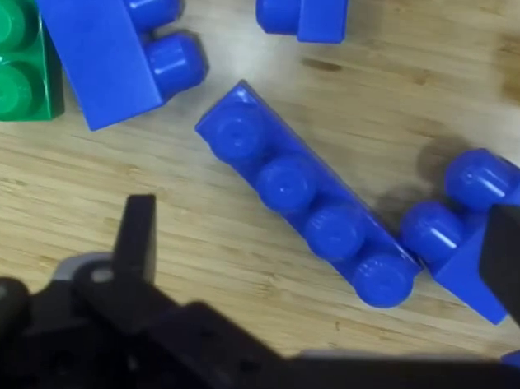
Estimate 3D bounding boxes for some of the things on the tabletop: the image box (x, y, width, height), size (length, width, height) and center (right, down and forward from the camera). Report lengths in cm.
1. blue toy block: [195, 81, 227, 227], [11.9, 3.1, 4.0], [2.3, -0.1, 28.6] cm

